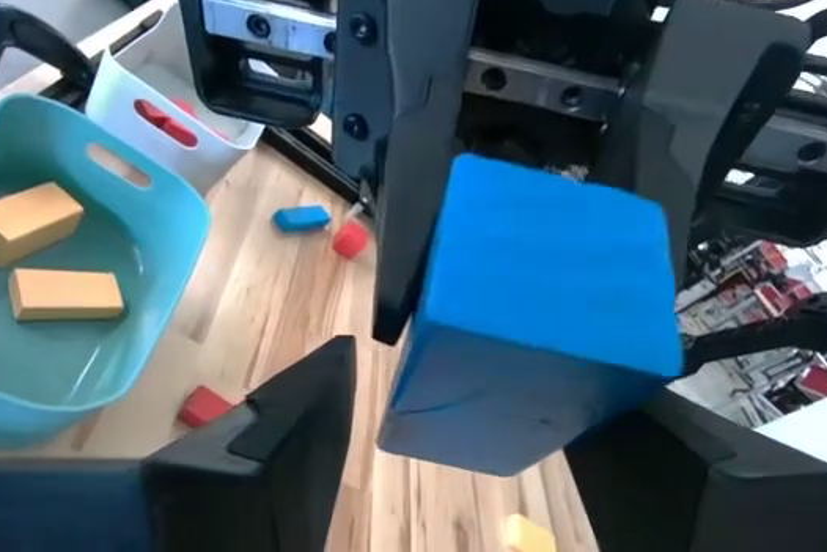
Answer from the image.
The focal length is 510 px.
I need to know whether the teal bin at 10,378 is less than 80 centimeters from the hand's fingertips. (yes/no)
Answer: yes
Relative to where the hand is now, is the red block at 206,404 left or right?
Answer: left
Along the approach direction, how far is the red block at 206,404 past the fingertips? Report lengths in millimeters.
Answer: 209 millimeters
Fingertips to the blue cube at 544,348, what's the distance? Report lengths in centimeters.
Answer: 4.6 centimeters
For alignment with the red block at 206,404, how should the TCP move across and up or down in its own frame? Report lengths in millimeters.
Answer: left by 158 millimeters / down by 155 millimeters
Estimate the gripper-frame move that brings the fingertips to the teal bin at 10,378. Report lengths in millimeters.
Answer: left by 247 millimeters / down by 102 millimeters / forward by 159 millimeters
